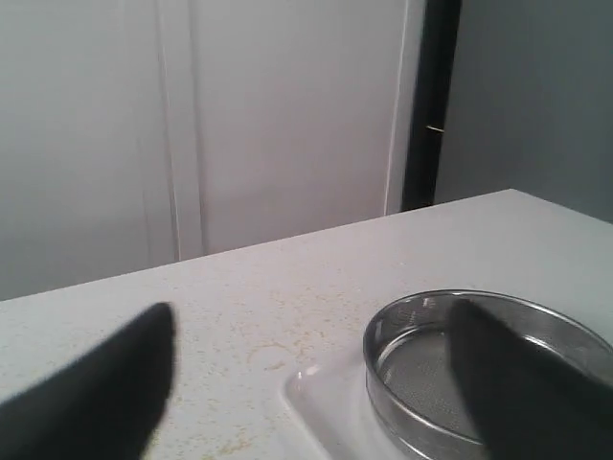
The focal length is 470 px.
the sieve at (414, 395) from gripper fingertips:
0.328 meters
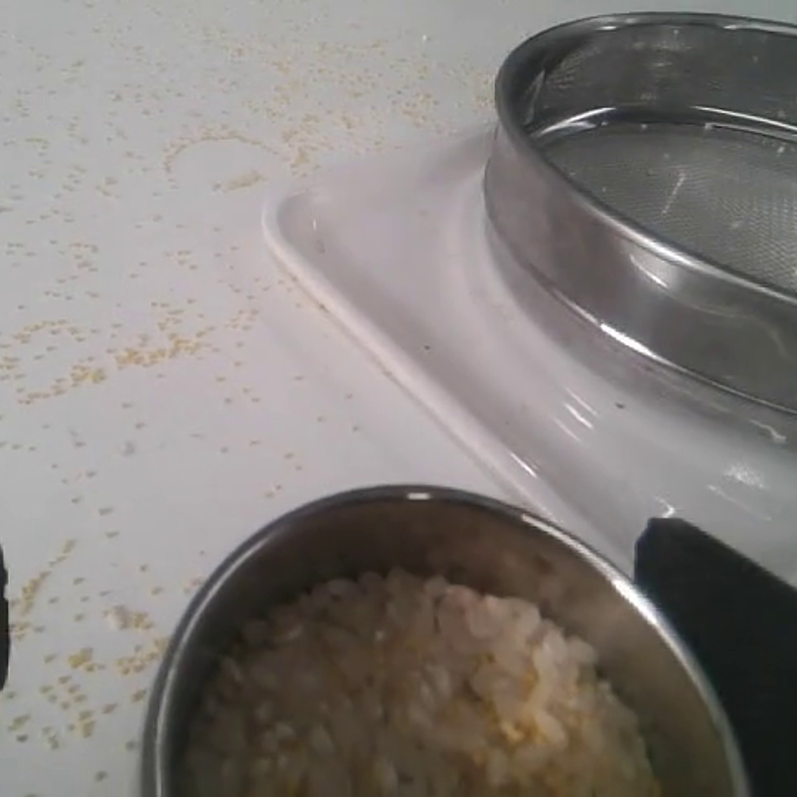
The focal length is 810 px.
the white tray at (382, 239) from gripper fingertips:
0.181 meters
